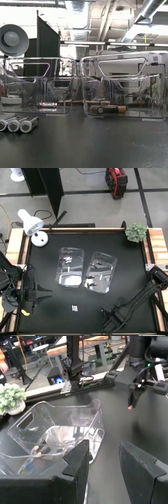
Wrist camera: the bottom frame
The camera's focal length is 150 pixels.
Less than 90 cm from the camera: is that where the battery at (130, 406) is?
Yes.

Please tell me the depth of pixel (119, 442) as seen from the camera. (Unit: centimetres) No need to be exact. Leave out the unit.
46

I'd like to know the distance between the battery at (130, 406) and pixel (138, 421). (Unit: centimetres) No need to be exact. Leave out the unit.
9

